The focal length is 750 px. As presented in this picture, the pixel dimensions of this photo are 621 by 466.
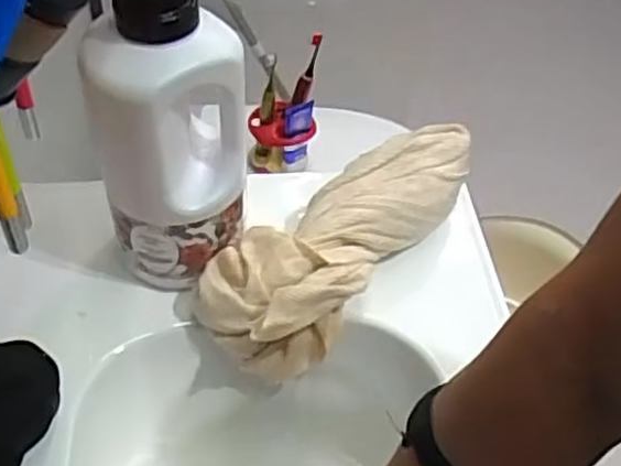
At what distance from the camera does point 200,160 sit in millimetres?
640

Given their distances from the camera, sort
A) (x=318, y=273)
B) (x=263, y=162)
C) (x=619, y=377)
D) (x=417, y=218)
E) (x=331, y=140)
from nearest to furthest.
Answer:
(x=619, y=377) < (x=318, y=273) < (x=417, y=218) < (x=263, y=162) < (x=331, y=140)

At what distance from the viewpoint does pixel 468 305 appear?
2.291 ft

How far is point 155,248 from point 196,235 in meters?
0.04

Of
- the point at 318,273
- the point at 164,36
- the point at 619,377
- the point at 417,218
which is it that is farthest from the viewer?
the point at 417,218

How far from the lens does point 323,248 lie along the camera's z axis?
2.140 feet

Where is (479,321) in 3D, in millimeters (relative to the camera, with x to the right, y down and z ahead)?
(156, 81, 691)

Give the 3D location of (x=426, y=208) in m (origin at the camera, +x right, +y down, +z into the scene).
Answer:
(0.106, -0.022, 0.691)

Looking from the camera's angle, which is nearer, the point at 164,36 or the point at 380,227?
the point at 164,36

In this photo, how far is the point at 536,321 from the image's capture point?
1.247 feet

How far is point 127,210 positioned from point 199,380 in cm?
17.6

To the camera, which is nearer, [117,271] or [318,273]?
[318,273]

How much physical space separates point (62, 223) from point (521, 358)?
52.5 centimetres

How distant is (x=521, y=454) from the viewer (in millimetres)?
401

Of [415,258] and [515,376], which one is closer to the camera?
[515,376]

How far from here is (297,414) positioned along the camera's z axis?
69.8 centimetres

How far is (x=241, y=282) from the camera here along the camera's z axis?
2.081 ft

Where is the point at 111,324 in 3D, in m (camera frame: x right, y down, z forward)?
(-0.178, 0.082, 0.669)

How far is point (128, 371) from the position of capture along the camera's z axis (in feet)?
2.18

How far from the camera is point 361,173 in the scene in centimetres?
69.6

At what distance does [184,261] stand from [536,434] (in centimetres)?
35.3

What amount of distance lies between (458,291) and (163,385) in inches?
11.26

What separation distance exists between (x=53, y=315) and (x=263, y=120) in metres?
0.72
